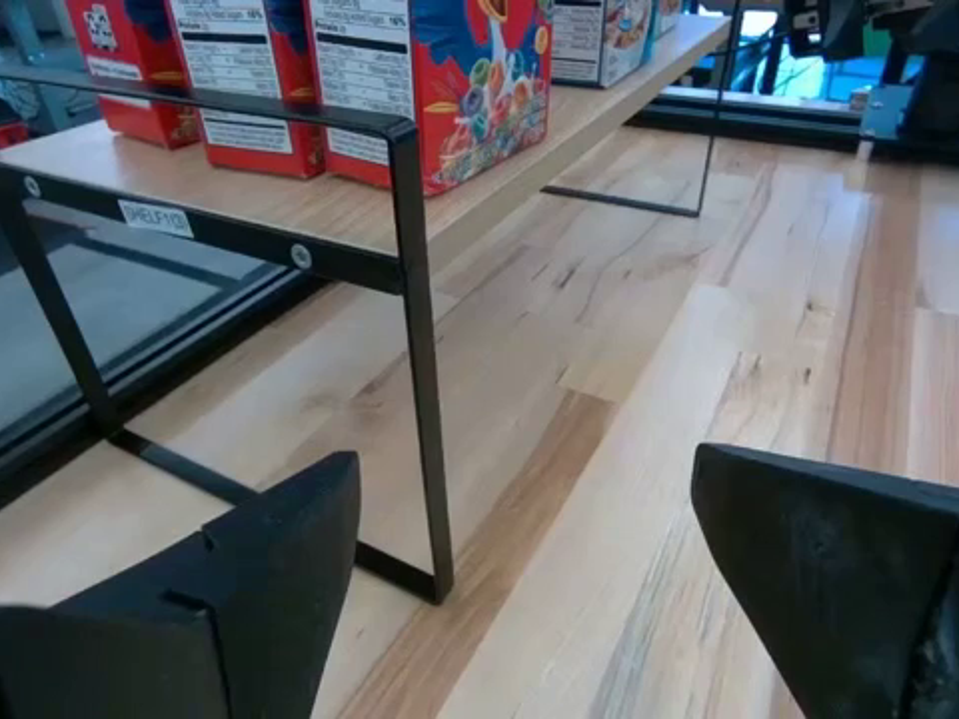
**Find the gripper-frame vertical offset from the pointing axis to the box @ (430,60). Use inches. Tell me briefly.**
About 2.9 inches up.

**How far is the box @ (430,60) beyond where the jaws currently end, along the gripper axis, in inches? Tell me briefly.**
Still 3.8 inches.

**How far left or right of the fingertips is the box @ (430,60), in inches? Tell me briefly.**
Approximately 0.8 inches to the left.

